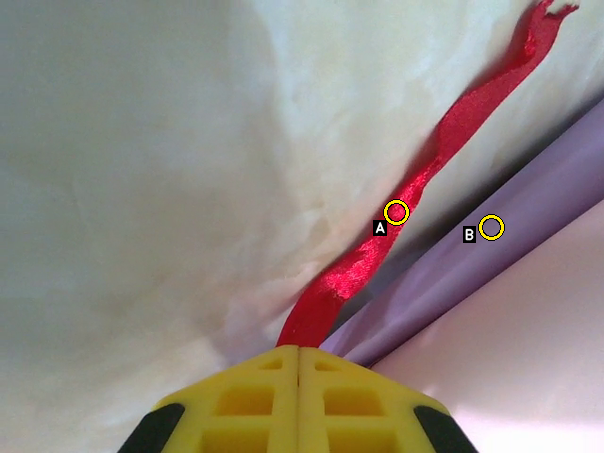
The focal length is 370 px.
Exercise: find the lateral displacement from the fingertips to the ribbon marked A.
1.1 inches to the right
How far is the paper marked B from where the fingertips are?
3.0 inches
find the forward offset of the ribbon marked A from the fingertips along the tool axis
1.2 inches
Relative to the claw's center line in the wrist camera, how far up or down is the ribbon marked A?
1.1 inches up
